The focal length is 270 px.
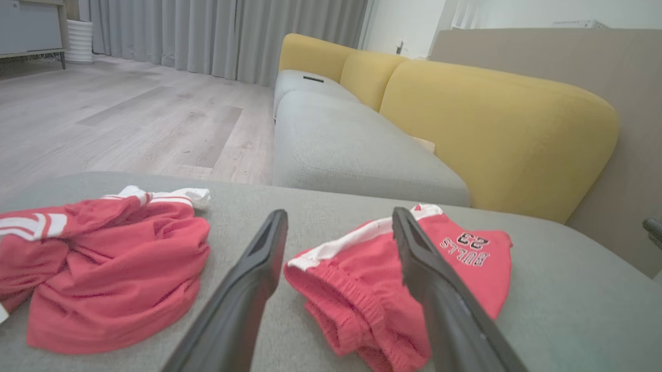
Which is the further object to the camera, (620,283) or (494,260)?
(620,283)

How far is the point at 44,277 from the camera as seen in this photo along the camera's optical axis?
19.0 centimetres

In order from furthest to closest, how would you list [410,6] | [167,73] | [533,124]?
[167,73] → [410,6] → [533,124]

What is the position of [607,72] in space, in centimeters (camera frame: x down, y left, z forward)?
(-35.6, -85.9, 78.4)

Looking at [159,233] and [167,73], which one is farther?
[167,73]

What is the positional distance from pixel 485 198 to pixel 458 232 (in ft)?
1.690

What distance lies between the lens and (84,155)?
1106 mm

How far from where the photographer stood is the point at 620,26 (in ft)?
3.238

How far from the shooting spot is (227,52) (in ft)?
11.037

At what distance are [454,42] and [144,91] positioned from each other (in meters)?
2.257

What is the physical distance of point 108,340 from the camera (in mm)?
178

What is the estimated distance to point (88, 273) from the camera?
18.4 cm

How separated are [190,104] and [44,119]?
908 millimetres

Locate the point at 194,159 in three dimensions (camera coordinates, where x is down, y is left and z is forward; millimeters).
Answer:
(-128, 650, 1300)

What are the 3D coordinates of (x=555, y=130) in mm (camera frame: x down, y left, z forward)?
(-144, -577, 668)

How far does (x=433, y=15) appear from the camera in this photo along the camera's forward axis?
5.991ft

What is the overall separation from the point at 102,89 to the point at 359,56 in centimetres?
196.4

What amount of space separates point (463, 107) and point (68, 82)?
261.6 centimetres

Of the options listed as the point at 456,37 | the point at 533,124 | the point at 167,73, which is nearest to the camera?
the point at 533,124

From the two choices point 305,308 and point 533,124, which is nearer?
point 305,308

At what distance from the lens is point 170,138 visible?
144.6cm

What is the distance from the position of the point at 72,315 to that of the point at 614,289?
2.161ft

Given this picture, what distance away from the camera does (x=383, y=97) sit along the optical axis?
1701 mm
